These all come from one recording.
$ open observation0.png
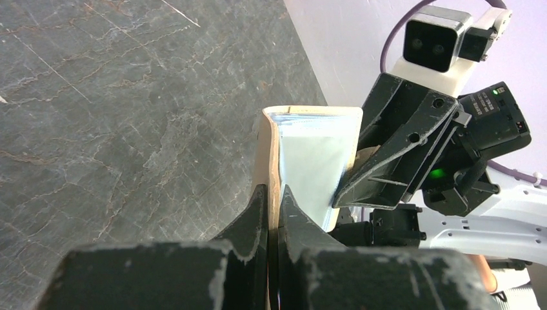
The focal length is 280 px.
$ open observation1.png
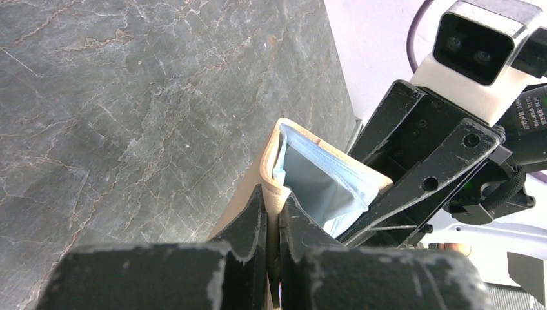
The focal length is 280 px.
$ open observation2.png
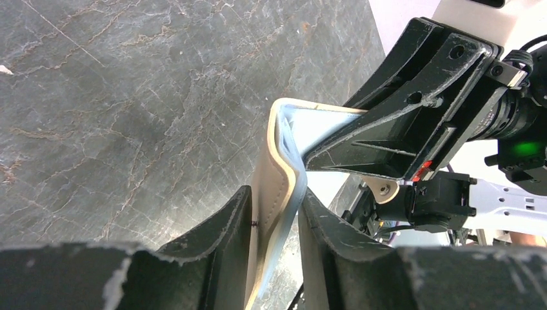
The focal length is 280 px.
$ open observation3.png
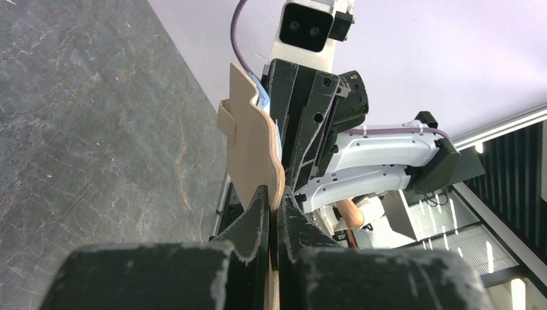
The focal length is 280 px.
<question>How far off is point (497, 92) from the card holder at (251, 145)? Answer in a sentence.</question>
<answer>The straight-line distance between the card holder at (251, 145) and point (497, 92) is 86 centimetres.</answer>
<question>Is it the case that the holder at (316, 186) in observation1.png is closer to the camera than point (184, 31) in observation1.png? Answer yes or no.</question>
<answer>yes</answer>
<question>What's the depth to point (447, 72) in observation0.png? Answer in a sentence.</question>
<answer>In camera coordinates, point (447, 72) in observation0.png has a depth of 23 centimetres.</answer>
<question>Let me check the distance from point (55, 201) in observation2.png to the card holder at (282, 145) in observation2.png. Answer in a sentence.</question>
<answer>Going straight from point (55, 201) in observation2.png to the card holder at (282, 145) in observation2.png covers 16 centimetres.</answer>
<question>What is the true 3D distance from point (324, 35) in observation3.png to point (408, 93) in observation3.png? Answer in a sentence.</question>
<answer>The real-world distance between point (324, 35) in observation3.png and point (408, 93) in observation3.png is approximately 59 centimetres.</answer>
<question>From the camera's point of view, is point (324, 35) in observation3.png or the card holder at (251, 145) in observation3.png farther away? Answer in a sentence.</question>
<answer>Of the two, the card holder at (251, 145) in observation3.png and point (324, 35) in observation3.png, the farther is point (324, 35) in observation3.png.</answer>
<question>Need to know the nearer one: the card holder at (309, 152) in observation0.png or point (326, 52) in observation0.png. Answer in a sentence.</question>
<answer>Of the card holder at (309, 152) in observation0.png and point (326, 52) in observation0.png, the camera is closer to the card holder at (309, 152) in observation0.png.</answer>
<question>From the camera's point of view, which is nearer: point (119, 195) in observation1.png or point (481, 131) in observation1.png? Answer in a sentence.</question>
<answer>Of point (119, 195) in observation1.png and point (481, 131) in observation1.png, nearest the camera position is point (481, 131) in observation1.png.</answer>
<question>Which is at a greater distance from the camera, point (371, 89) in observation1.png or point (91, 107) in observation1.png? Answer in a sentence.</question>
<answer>Depth comparison of point (371, 89) in observation1.png and point (91, 107) in observation1.png: the farther is point (371, 89) in observation1.png.</answer>
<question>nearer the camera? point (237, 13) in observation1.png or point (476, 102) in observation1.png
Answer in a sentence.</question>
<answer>Between point (237, 13) in observation1.png and point (476, 102) in observation1.png, the one closer to the camera is point (476, 102) in observation1.png.</answer>
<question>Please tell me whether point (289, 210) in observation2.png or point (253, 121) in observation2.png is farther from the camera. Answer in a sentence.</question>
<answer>For point (289, 210) in observation2.png versus point (253, 121) in observation2.png, the deeper object is point (253, 121) in observation2.png.</answer>
